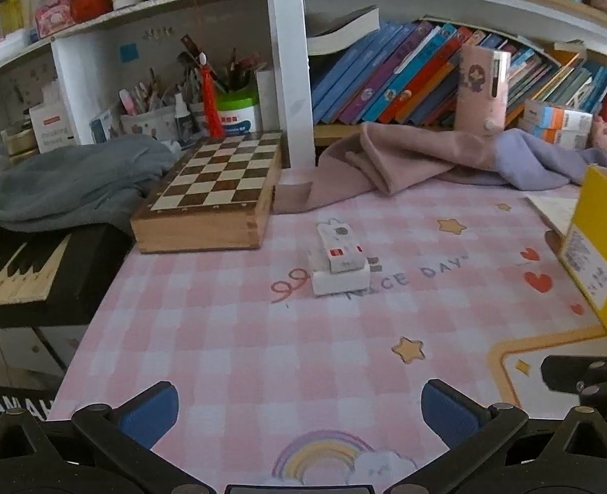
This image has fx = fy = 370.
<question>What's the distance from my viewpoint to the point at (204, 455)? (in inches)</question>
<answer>8.5 inches</answer>
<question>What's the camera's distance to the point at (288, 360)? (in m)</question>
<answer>0.281 meters</answer>
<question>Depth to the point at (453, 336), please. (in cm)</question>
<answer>28.9 centimeters</answer>
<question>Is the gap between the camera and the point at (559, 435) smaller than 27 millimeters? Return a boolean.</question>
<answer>false</answer>
